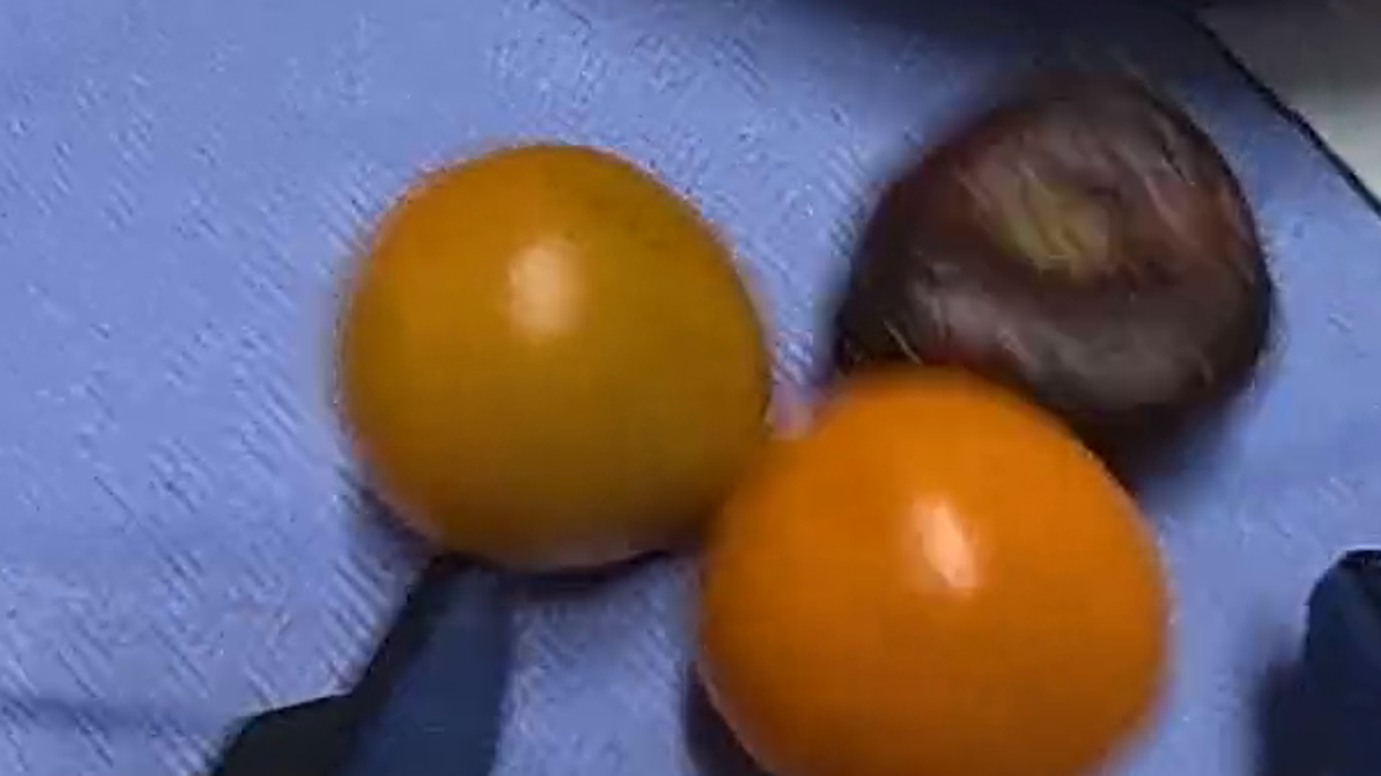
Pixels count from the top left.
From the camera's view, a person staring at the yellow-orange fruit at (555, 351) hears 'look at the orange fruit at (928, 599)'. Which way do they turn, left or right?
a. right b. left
a

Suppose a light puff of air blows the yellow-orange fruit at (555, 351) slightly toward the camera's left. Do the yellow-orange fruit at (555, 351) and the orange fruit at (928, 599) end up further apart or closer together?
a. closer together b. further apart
b

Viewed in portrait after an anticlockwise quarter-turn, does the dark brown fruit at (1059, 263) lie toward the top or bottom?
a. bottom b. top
b

